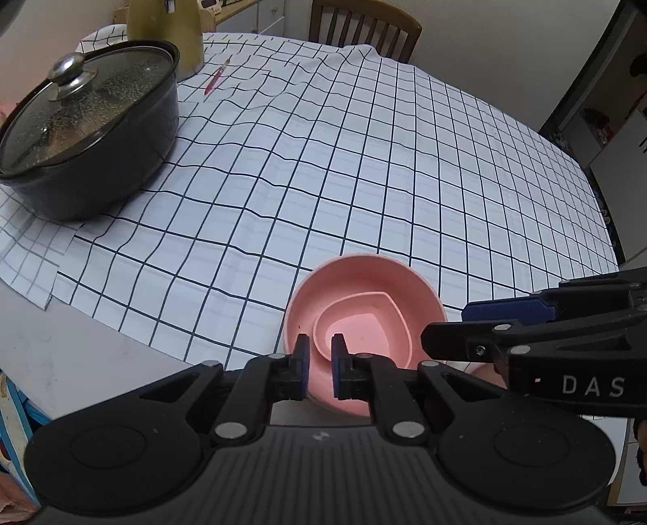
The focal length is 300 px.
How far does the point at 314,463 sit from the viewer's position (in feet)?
0.161

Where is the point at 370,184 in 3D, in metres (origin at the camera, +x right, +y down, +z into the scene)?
(0.063, -0.106, 0.369)

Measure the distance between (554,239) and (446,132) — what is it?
26.3 cm

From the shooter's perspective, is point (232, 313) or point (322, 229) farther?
point (322, 229)

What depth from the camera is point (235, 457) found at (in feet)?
0.162

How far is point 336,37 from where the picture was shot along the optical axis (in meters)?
1.002

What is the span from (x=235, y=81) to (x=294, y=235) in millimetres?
339

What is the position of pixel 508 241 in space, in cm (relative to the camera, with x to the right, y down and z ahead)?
(26.7, -3.8, 36.8)

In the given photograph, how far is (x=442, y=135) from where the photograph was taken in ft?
1.476

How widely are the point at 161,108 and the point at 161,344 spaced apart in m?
0.242

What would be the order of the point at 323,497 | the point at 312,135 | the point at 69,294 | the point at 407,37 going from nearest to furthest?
1. the point at 323,497
2. the point at 69,294
3. the point at 312,135
4. the point at 407,37

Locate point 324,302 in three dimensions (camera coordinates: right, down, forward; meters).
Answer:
(0.003, 0.025, 0.223)

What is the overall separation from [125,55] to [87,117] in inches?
6.25

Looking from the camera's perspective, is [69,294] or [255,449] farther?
[69,294]

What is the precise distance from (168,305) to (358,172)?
27.6cm

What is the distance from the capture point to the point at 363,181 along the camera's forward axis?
37.1 cm

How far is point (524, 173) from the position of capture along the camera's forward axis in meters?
0.457

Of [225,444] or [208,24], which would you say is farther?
[208,24]

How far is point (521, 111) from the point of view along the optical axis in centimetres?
105.1

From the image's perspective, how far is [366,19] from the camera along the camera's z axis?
0.891 metres

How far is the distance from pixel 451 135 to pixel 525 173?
16.9 cm

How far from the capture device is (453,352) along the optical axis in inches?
5.69

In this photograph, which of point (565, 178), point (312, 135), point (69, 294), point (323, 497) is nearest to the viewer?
point (323, 497)
